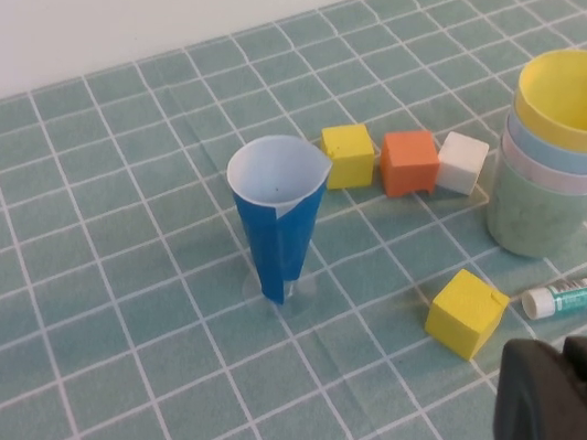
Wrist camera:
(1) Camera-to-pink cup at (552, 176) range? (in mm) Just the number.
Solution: 402
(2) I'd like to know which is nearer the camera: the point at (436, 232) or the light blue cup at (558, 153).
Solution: light blue cup at (558, 153)
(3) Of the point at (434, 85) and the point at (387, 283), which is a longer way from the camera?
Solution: point at (434, 85)
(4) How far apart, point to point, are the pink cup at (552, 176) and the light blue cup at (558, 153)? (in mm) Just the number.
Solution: 18
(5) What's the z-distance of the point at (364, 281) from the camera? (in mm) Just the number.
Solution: 468
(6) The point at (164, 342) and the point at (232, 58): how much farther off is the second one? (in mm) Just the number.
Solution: 189
